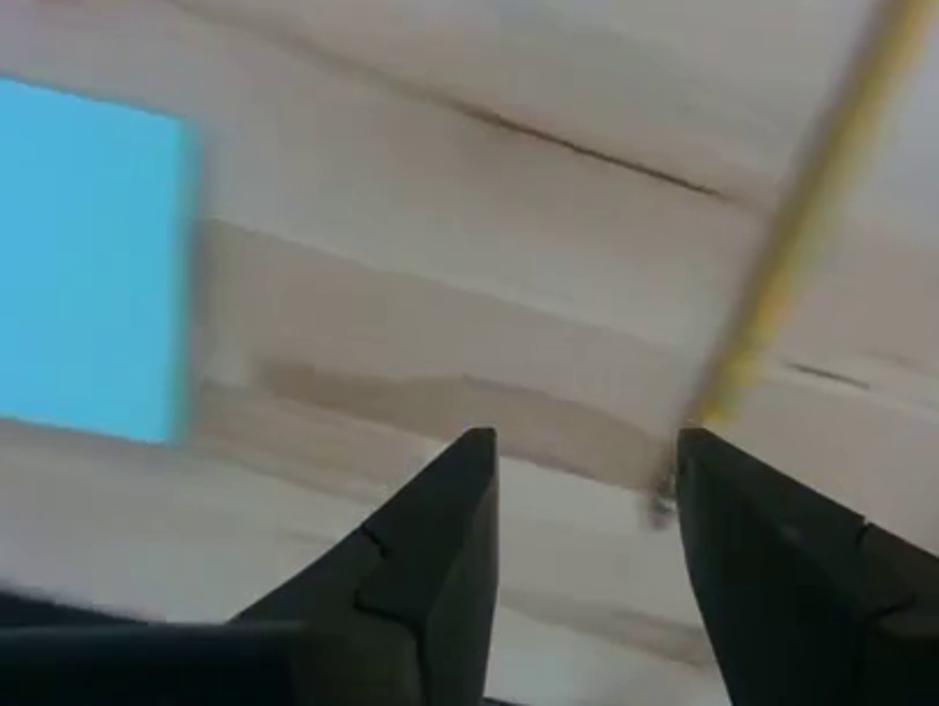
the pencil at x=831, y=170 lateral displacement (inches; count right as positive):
2
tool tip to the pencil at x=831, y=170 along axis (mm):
64
